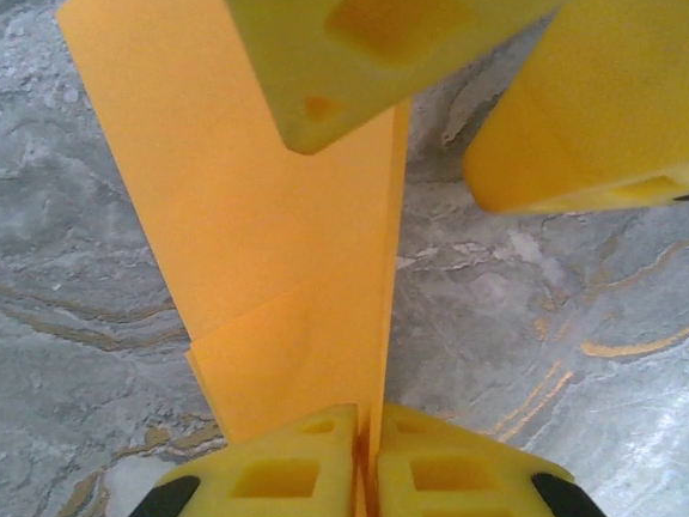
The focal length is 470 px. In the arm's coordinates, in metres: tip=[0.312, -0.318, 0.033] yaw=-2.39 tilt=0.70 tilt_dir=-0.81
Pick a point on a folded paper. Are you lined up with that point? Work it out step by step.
Folded paper: pixel (256, 241)
Going straight down, the gripper lands at: (363, 423)
Gap right in the picture ≈ -0.026 m
Gap up in the picture ≈ 0.042 m
Picture right, in the arm's axes = (cos(yaw), sin(yaw)) = (cos(-2.39), sin(-2.39)) = (-0.731, -0.683)
Picture up, in the arm's axes = (-sin(yaw), cos(yaw)) = (0.683, -0.731)
Move = gap right * picture right + gap up * picture up = -0.026 * (-0.731, -0.683) + 0.042 * (0.683, -0.731) = (0.048, -0.013) m
Target = tip + move = (0.312, -0.318) + (0.048, -0.013) = (0.360, -0.331) m
Length of the move = sqrt(0.048^2 + (-0.013)^2) = 0.050 m
Lined up (within 0.02 m)? 0.050 >= 0.02, so no
